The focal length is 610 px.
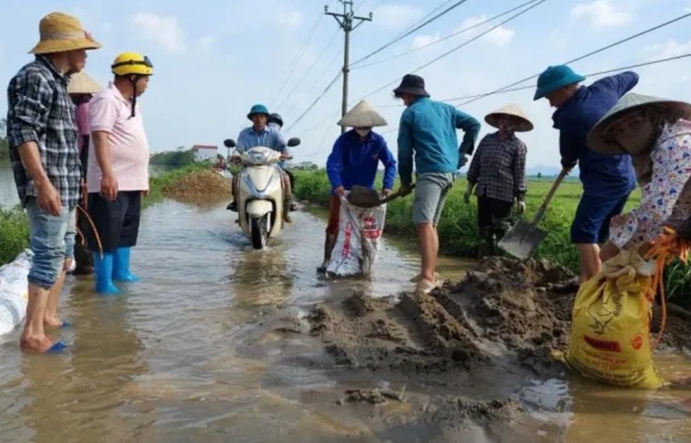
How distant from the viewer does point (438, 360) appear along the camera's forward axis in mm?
3203

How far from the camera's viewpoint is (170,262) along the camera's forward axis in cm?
687

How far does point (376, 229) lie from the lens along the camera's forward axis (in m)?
6.11

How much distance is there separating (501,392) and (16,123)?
282 centimetres

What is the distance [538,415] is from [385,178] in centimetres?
403

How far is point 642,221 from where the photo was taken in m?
2.83

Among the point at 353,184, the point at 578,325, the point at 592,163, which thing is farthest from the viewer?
the point at 353,184

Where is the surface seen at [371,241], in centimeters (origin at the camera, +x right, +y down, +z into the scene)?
(26, 20, 607)

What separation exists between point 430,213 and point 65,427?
3.64 meters

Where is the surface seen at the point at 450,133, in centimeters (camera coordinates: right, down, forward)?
(96, -80, 557)

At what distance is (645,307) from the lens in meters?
2.83

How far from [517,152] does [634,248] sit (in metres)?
3.92

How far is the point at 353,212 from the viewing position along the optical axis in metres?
6.04

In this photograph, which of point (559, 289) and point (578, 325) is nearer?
point (578, 325)

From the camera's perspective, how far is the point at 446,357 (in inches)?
128

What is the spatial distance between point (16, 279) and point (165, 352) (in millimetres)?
1788

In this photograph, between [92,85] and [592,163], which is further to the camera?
[92,85]

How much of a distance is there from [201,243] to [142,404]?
627 centimetres

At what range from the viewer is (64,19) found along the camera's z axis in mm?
3493

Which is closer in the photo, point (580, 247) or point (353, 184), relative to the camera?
point (580, 247)

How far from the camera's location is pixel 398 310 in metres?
4.27

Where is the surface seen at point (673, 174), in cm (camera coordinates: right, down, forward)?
(143, -20, 264)

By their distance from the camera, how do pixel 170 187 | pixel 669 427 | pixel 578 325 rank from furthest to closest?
pixel 170 187, pixel 578 325, pixel 669 427
